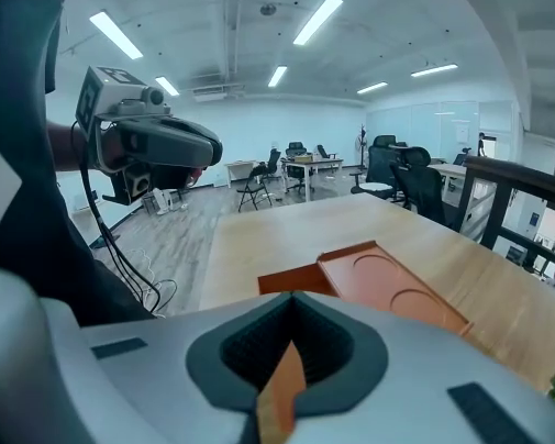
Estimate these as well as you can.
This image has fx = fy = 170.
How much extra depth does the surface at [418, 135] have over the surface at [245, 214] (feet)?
9.2ft
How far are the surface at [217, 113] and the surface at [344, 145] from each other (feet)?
14.8ft
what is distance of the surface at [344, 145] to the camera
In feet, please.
17.8ft
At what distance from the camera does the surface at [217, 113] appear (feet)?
14.3ft
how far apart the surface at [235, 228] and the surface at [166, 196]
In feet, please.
12.2ft
